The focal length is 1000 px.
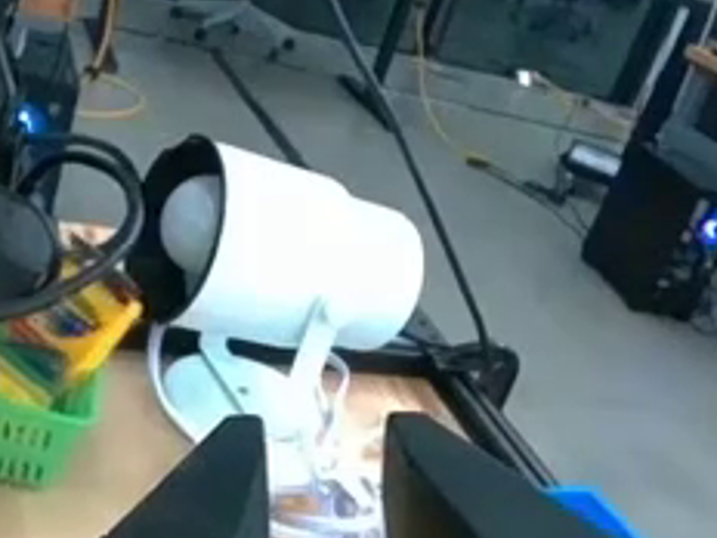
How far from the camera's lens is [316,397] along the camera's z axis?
1.987ft

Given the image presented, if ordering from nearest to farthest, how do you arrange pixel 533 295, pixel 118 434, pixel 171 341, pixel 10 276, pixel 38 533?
pixel 10 276, pixel 38 533, pixel 118 434, pixel 171 341, pixel 533 295

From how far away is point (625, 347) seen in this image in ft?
11.027

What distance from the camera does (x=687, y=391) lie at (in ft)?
10.526

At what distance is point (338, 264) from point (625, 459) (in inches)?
90.06

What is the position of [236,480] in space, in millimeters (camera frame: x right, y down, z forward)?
(-11, 18, 87)

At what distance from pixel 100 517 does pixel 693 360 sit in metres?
3.208

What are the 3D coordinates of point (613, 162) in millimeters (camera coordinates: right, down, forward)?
(1147, -483, 4763)

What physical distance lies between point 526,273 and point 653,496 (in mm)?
1258

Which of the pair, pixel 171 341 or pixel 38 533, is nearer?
pixel 38 533

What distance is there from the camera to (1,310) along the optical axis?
39.2 cm

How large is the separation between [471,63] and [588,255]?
1751 millimetres

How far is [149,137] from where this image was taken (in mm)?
3612

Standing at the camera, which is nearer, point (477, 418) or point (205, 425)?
point (205, 425)

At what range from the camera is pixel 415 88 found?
529.1 centimetres

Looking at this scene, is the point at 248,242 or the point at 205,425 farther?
the point at 205,425

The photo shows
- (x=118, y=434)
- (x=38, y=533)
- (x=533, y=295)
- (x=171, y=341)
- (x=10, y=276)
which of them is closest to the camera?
(x=10, y=276)

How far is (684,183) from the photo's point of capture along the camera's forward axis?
3.580 meters

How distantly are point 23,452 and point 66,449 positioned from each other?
0.023m

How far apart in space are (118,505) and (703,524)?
7.455ft

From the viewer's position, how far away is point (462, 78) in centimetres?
537.9

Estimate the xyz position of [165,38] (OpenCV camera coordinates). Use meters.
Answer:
(-0.963, -1.137, 4.948)

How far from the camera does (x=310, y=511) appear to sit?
19.58 inches
